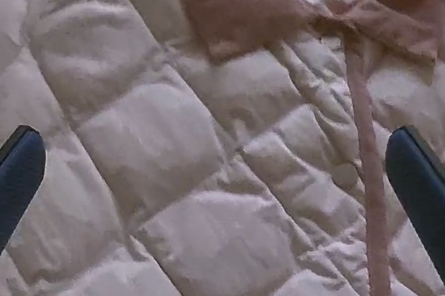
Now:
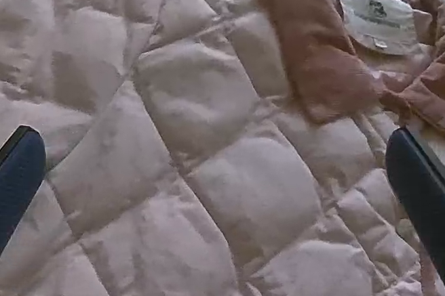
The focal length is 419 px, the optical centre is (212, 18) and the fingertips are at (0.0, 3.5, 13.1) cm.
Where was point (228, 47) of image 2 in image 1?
out of view
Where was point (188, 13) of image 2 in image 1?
out of view
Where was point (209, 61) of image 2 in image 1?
[99, 17]
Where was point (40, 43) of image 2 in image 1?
out of view
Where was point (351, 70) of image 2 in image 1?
out of view
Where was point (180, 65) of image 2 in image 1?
[68, 25]
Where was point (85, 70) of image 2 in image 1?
out of view
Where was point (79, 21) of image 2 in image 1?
out of view
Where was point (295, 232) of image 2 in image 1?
[189, 183]
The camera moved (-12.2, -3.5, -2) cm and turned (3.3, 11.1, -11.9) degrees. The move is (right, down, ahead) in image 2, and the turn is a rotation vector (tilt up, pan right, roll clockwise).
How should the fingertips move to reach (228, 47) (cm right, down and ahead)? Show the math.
Match in image 1: out of view, so can't triangulate
Depth ~ 28.6 cm
Right of the camera = (x - centre x) * depth / focal length = (228 - 212) * 28.6 / 419 = 1.1 cm
Down from the camera = (y - centre y) * depth / focal length = (47 - 18) * 28.6 / 419 = 2.0 cm
Offset = (right, down, depth) - fingertips = (1.1, 2.0, 28.6) - (0.0, 3.5, 13.1) = (1.1, -1.5, 15.5) cm
Between the fingers? no
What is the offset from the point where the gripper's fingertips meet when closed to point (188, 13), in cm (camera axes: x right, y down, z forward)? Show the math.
Match in image 1: out of view, so can't triangulate
Depth ~ 28.9 cm
Right of the camera = (x - centre x) * depth / focal length = (188 - 212) * 28.9 / 419 = -1.7 cm
Down from the camera = (y - centre y) * depth / focal length = (13 - 18) * 28.9 / 419 = -0.3 cm
Offset = (right, down, depth) - fingertips = (-1.7, -0.3, 28.9) - (0.0, 3.5, 13.1) = (-1.7, -3.8, 15.8) cm
Between the fingers? no
